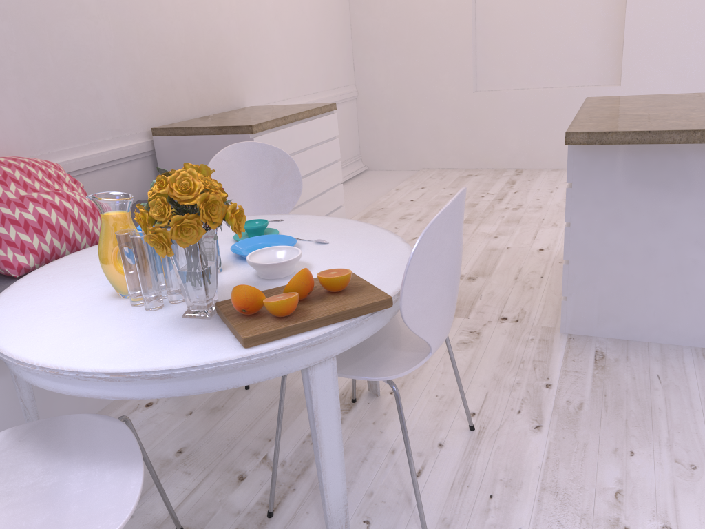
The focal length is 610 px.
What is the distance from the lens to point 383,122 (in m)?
5.98

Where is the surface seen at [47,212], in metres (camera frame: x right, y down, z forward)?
(-1.14, -0.19, 2.29)

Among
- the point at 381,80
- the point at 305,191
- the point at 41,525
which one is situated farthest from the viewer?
the point at 381,80

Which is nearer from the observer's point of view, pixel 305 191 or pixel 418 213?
pixel 305 191

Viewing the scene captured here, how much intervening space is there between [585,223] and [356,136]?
400cm

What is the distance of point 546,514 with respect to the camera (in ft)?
5.21

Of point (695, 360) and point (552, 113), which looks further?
point (552, 113)

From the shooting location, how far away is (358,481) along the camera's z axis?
176 cm

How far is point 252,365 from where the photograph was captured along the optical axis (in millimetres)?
1231

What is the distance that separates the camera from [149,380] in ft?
3.95

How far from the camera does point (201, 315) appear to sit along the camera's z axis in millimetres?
1385

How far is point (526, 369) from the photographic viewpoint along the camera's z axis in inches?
89.7

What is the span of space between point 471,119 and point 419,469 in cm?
440

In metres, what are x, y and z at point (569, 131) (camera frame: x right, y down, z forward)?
(0.76, -0.46, 2.13)

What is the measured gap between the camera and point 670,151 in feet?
7.03

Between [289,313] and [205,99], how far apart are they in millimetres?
2926

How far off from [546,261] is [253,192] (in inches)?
65.9

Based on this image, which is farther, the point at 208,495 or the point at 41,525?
the point at 208,495

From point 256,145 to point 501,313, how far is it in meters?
1.31

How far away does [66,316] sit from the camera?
1.46 meters

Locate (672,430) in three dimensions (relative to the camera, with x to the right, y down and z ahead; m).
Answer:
(0.98, 0.51, 1.87)

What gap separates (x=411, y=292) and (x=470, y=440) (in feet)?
2.50

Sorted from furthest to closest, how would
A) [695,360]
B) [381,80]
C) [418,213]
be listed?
[381,80] → [418,213] → [695,360]
